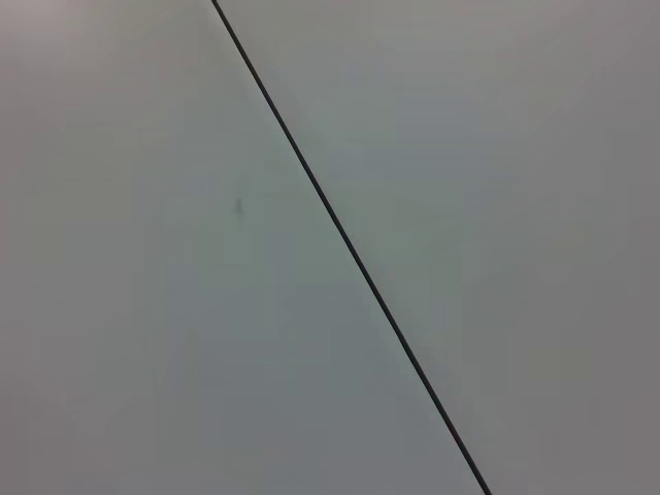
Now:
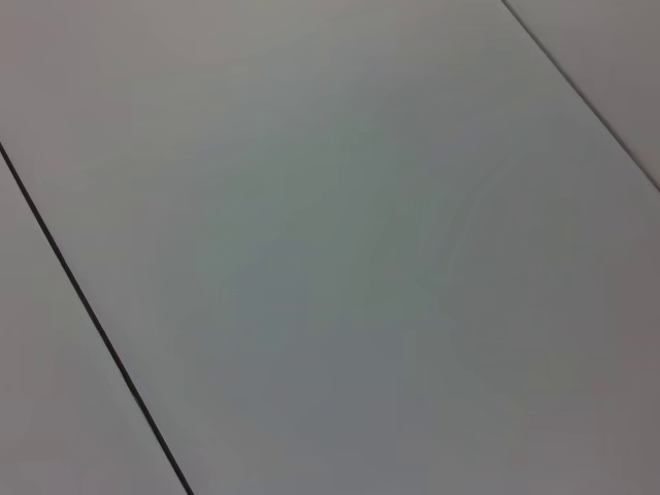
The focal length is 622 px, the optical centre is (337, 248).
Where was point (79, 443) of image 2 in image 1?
[365, 408]
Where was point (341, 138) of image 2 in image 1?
[633, 91]
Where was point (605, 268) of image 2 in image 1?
out of view
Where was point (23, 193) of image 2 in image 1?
[303, 166]
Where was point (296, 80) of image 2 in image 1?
[576, 31]
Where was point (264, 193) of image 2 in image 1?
[543, 156]
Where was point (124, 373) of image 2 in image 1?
[403, 342]
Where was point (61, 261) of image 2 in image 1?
[340, 231]
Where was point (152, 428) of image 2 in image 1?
[433, 399]
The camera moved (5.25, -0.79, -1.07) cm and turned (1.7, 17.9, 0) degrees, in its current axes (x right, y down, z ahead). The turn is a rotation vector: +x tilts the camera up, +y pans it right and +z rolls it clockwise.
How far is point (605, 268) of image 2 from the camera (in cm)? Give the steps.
Match in image 1: out of view, so can't triangulate
Depth by eye ≈ 44.5 cm
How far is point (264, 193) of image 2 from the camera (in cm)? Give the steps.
Match in image 1: (543, 156)
Lens distortion: small
Without the rotation = (543, 156) rotated by (-1.7, -17.9, 0) degrees = (341, 179)
Disparity in x = 341 − 264 = 77 px
Pixels from centre = 341 − 337 = 4 px
Depth = (focal length × move right − pixels from centre × move ahead) ÷ disparity = (622 × 5.25 − 4 × (-1.07)) ÷ 77 = (3265.5 − (-4.28)) ÷ 77 = 3269.78 ÷ 77 = 42.5 cm
